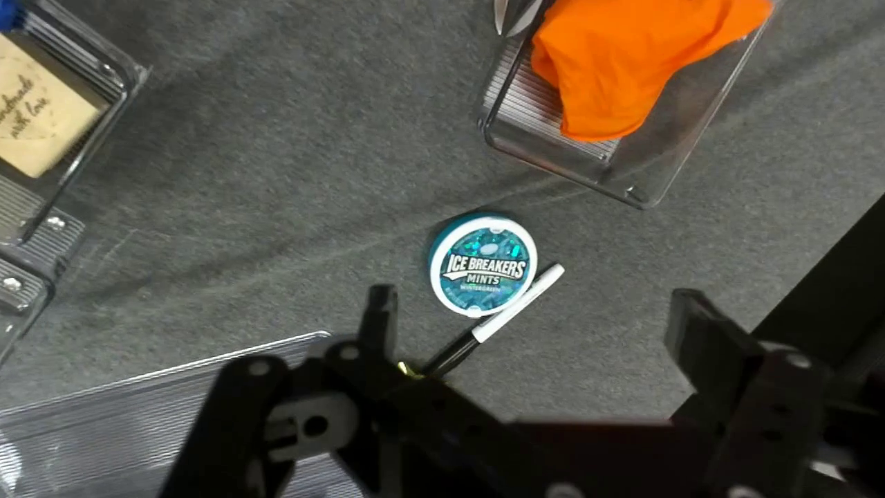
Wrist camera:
What gripper opening do I need for the round white-and-blue mint tin? Measure in mm. Format: JSON
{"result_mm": 78}

Let me know the depth of the white pen. Measure in mm. Format: JSON
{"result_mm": 405}

